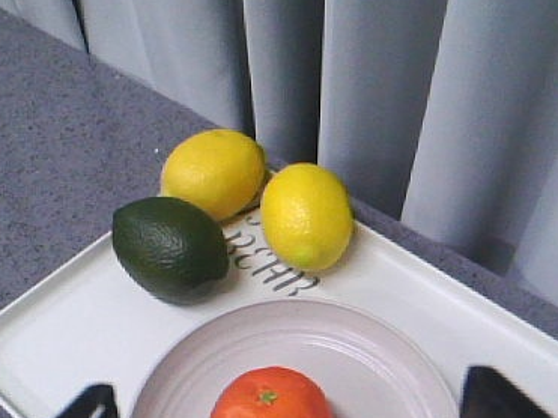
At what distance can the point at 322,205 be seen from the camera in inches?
19.47

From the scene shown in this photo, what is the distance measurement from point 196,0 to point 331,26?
11.8 centimetres

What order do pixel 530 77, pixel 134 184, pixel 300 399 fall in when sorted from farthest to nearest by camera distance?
pixel 134 184, pixel 530 77, pixel 300 399

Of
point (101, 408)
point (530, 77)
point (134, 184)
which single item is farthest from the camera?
point (134, 184)

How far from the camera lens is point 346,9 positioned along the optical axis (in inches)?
19.46

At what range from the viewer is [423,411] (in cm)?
45.0

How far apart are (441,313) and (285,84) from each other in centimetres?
21.5

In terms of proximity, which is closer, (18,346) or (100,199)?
(18,346)

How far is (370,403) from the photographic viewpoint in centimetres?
45.5

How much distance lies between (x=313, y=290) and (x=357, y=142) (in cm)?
12.8

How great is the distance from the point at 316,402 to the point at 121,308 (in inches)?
7.28

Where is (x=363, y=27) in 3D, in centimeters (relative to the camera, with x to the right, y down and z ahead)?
(5.7, -12.3, 50.4)

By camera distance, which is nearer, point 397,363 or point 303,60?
point 397,363

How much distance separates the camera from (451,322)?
49.4 cm

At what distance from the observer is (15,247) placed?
1.895 ft

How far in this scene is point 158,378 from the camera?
1.529 ft

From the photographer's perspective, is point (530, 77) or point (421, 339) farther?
point (421, 339)

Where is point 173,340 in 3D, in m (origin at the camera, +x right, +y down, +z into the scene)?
(-0.071, 0.089, 0.498)

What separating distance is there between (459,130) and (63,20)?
1.387 ft

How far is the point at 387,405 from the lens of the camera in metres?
0.453

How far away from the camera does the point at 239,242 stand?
55.6 centimetres

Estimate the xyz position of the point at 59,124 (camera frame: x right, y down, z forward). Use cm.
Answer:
(-20.1, -7.8, 68.5)

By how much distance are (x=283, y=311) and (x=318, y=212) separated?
73 millimetres
